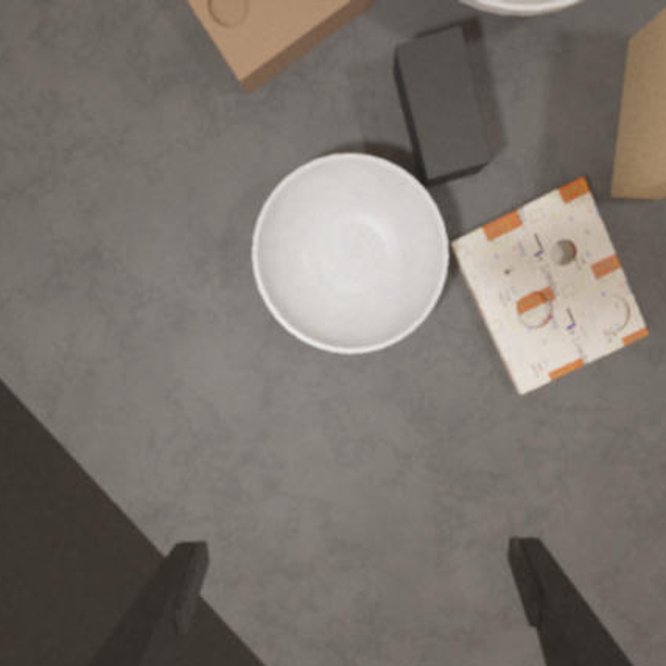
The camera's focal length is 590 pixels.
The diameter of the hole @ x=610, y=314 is 0.031 meters.
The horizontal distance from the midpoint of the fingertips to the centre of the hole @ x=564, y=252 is 0.170 meters.
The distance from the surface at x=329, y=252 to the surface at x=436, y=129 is 0.124 meters.
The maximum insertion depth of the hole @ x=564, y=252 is 0.014 meters.
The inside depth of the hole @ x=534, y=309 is 0.008 meters.
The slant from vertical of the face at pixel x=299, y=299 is 41°.
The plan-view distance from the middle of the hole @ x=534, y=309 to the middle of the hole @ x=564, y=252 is 0.049 meters.
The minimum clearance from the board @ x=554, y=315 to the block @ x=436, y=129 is 0.038 meters.
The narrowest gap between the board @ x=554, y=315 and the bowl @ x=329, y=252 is 0.019 meters.
